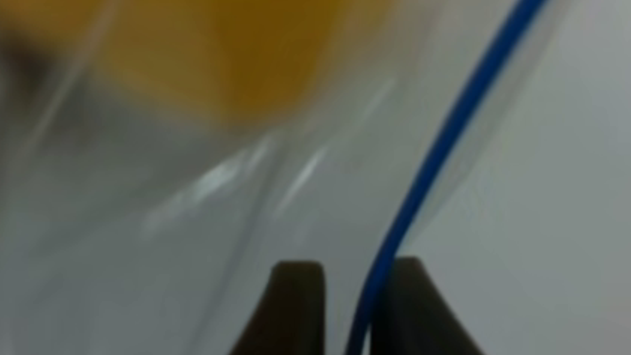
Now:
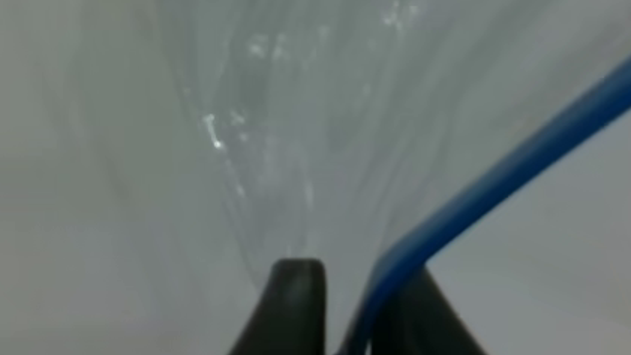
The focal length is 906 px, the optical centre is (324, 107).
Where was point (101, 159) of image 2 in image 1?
out of view
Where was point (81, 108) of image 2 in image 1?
out of view
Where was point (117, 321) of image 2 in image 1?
out of view
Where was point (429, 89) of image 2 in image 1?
out of view
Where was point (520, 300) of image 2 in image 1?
out of view
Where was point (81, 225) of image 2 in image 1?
out of view
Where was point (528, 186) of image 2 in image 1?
out of view
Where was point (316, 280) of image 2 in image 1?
on the gripper
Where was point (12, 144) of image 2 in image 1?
out of view
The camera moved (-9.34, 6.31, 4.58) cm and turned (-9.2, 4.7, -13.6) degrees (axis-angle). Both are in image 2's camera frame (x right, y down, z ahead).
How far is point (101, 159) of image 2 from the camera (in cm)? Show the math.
Match in image 1: out of view, so can't triangulate
Depth by eye ≈ 18.9 cm
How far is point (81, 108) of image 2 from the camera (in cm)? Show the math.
Match in image 1: out of view, so can't triangulate
Depth by eye ≈ 18.9 cm
